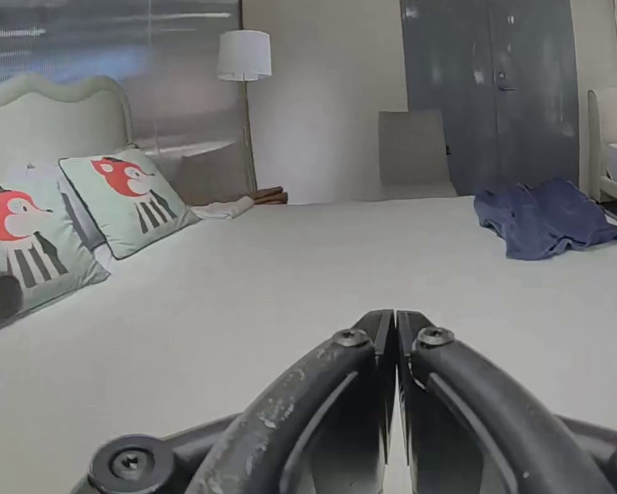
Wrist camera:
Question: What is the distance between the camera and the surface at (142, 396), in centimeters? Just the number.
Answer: 50.0

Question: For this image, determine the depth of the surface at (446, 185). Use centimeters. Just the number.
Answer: 179.5

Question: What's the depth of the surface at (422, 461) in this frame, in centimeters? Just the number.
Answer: 8.8

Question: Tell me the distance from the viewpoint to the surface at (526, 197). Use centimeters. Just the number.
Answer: 99.9

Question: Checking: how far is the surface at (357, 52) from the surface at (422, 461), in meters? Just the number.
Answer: 2.970

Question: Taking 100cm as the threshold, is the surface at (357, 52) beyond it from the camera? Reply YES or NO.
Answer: YES.

